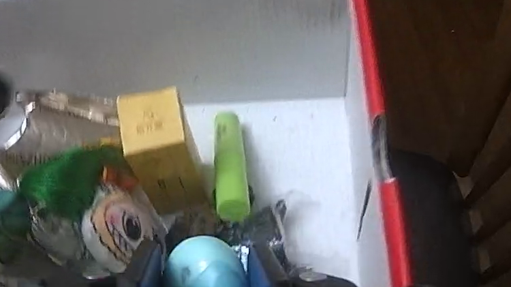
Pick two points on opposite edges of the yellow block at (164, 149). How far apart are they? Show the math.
Physical span ≈ 3.3 cm
Edge pixels: (126, 159), (193, 142)
Span in the image = √((193 − 126)² + (159 − 142)²) = 69 px
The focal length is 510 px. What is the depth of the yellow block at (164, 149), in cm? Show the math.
Depth = focal length × physical span / span in the image = 510 × 3.3 / 69 = 24.4 cm
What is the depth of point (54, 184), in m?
0.227
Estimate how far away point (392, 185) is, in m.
0.170
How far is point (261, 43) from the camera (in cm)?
28.7
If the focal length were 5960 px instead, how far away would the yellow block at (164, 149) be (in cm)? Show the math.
Depth = focal length × physical span / span in the image = 5960 × 3.3 / 69 = 285.0 cm
